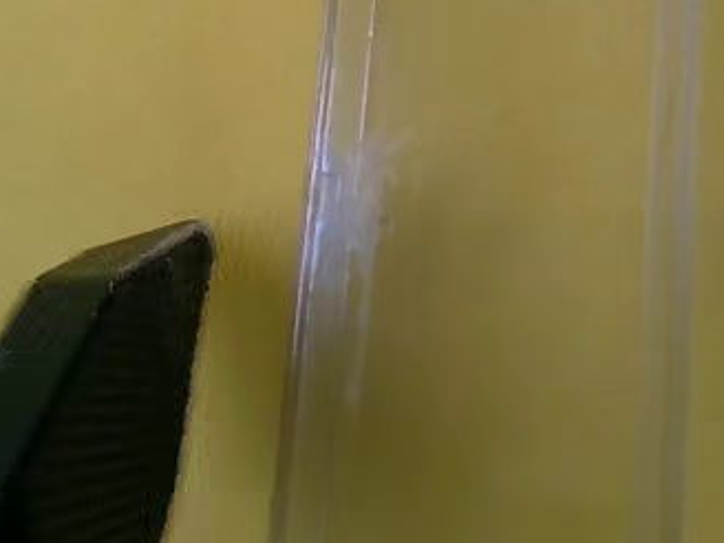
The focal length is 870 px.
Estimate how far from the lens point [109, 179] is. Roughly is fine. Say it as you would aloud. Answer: Eleven centimetres
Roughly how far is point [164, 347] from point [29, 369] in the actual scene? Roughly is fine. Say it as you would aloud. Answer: Two centimetres
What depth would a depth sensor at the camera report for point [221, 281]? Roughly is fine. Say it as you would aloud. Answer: Eleven centimetres
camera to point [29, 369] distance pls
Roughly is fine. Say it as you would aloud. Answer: Seven centimetres
